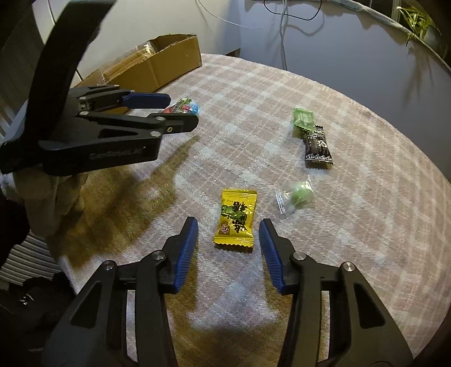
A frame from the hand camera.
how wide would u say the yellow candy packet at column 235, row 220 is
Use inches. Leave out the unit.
0.9

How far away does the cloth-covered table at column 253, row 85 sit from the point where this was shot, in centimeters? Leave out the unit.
21.7

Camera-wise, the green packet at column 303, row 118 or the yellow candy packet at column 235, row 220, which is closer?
yellow candy packet

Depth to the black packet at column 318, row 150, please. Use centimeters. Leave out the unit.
14.3

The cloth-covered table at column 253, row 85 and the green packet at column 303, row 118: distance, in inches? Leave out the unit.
3.7

